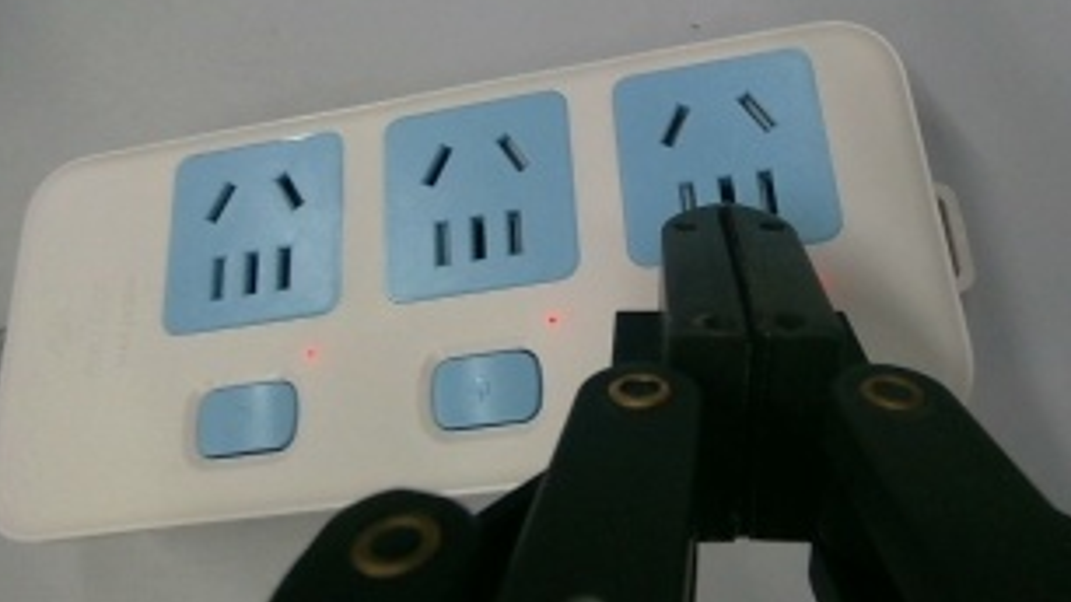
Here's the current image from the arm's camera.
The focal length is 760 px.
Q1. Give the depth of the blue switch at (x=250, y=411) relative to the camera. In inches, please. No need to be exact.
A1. 5 inches

